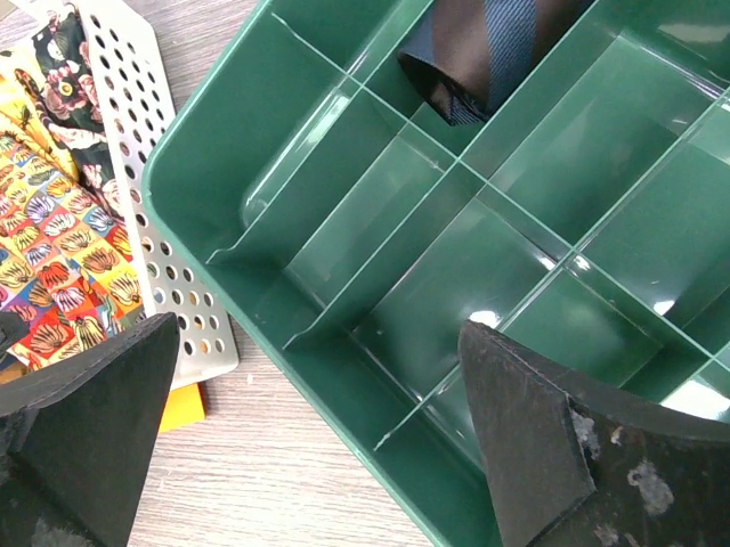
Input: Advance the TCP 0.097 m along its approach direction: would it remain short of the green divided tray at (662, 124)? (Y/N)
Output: Y
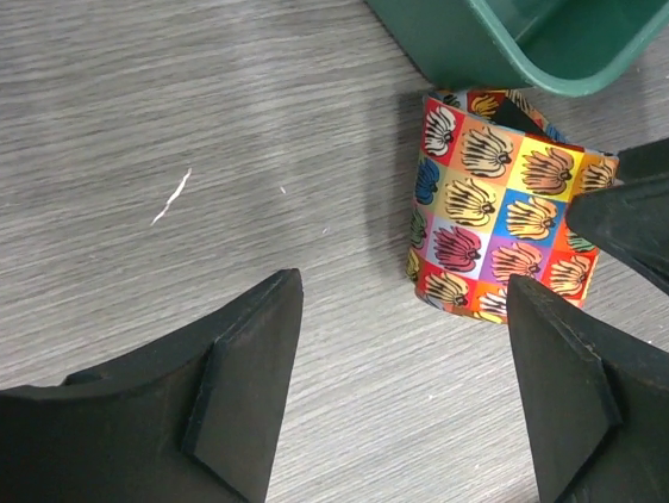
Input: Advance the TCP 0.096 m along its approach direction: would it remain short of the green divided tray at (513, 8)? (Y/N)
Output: Y
